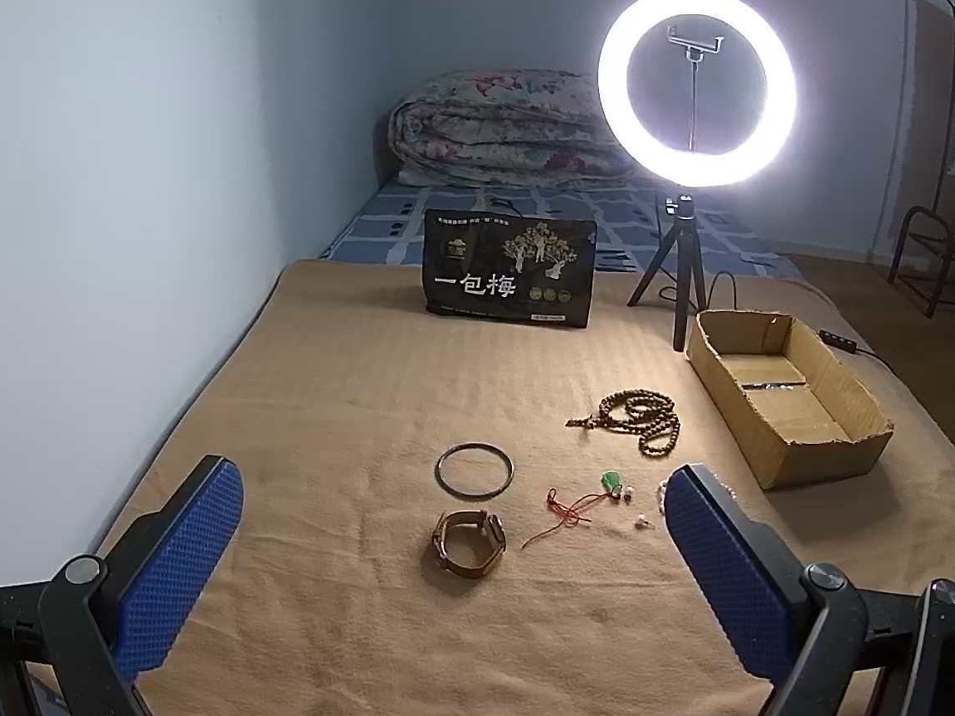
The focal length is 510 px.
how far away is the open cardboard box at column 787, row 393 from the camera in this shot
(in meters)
I'd say 0.531 meters.
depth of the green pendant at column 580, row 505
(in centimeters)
Estimated at 42.3 centimeters.
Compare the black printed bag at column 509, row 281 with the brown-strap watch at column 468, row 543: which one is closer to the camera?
The brown-strap watch is closest.
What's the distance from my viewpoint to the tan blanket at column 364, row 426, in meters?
About 0.519 meters from the camera.
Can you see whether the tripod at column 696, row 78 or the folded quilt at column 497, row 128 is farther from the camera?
The folded quilt is deeper.
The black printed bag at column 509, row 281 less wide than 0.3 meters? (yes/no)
yes
